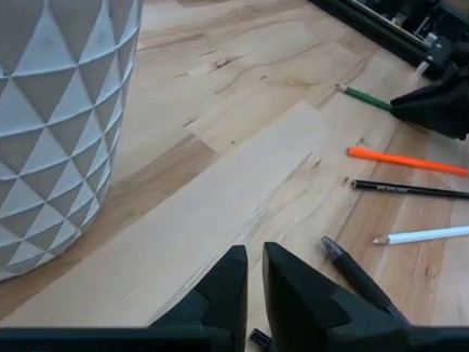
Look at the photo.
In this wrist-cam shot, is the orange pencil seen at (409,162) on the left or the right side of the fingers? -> I'd say right.
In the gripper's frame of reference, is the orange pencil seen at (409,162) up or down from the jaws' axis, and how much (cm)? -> The up/down offset of the orange pencil seen at (409,162) from the tool axis, in gripper coordinates, is 3 cm down.
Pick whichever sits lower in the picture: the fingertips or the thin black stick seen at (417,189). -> The fingertips are lower in the picture.
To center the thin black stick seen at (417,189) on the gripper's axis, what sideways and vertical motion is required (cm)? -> Move the gripper 17 cm right and 4 cm down.
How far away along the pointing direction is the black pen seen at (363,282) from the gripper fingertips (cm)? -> 9 cm ahead.
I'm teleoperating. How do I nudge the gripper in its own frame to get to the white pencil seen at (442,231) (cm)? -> The TCP reaches the white pencil seen at (442,231) after a tool-frame translation of 17 cm right, 7 cm down and 16 cm forward.
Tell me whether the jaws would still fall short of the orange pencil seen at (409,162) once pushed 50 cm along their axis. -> No.
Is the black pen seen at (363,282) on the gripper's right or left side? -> Right!
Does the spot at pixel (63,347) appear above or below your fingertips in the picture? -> The spot at pixel (63,347) appears below the fingertips in the picture.
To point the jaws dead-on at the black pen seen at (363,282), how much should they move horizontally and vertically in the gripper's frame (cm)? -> The in-plane displacement from the gripper axis to the black pen seen at (363,282) amounts to 8 cm right and 7 cm down.
